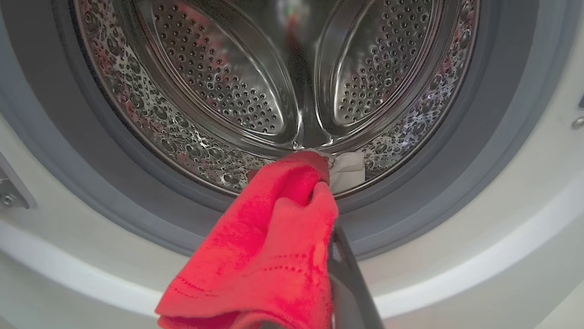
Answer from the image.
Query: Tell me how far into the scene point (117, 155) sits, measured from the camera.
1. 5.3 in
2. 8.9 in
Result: 2
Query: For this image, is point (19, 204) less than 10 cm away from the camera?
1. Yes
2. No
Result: 2
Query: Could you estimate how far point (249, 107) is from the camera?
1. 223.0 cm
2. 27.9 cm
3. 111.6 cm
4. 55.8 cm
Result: 4
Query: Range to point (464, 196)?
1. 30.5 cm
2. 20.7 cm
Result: 2
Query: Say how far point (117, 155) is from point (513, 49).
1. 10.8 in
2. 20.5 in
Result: 1
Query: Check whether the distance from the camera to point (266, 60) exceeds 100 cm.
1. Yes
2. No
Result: 2
